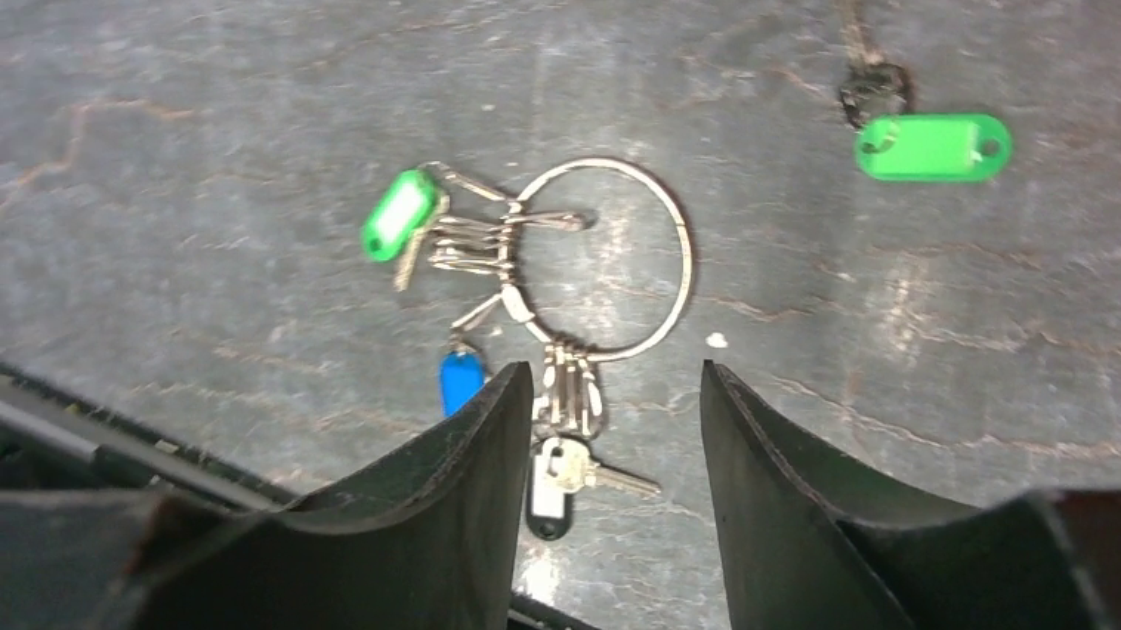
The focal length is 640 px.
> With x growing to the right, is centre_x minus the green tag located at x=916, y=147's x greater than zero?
No.
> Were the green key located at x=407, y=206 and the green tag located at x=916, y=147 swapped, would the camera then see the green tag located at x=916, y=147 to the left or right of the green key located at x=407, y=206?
Left.
